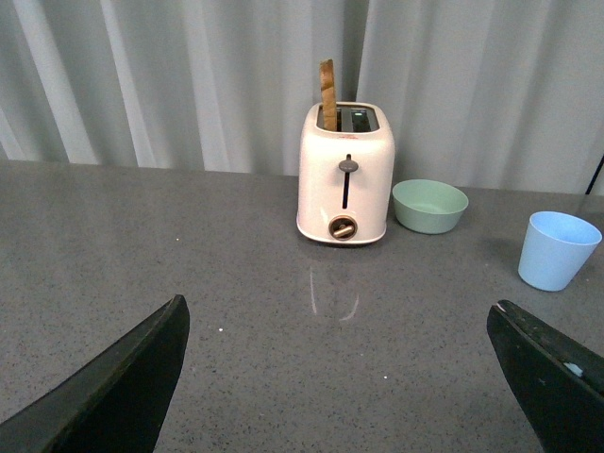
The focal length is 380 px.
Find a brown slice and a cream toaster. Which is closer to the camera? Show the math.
Brown slice: pixel (326, 70), depth ≈ 51.6 cm
Cream toaster: pixel (346, 164), depth ≈ 46.8 cm
Depths: 46.8 < 51.6
Closer: cream toaster
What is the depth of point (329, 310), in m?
0.45
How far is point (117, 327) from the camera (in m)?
0.42
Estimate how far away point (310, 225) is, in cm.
54.0
